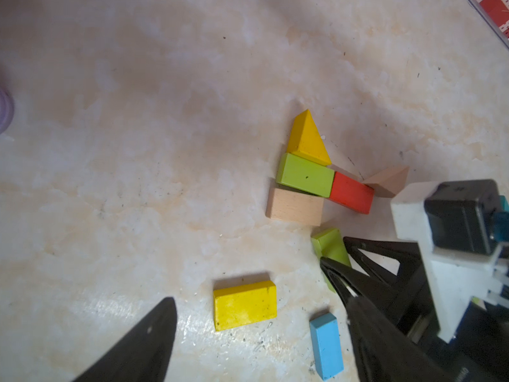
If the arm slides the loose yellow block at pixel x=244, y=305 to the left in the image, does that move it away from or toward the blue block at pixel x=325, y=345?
Away from.
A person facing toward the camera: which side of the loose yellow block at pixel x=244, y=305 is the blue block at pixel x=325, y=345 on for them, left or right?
Left.
